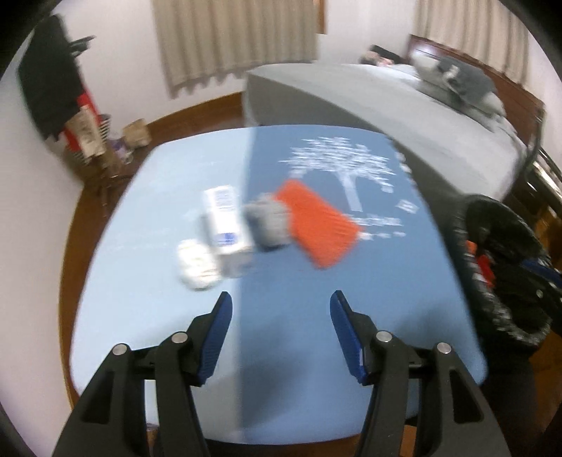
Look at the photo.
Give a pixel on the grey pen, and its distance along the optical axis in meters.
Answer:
The camera can't see the grey pen from here.
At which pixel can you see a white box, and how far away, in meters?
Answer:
(x=227, y=225), 0.23 metres
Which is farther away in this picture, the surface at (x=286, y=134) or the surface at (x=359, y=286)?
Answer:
My answer is the surface at (x=286, y=134).
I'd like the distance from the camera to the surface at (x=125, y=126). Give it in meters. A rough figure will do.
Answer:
Approximately 1.44 metres.
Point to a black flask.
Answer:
I can't tell, because I don't see any black flask.
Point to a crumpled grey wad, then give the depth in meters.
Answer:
(x=268, y=225), 0.24 metres
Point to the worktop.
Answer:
(x=158, y=316)
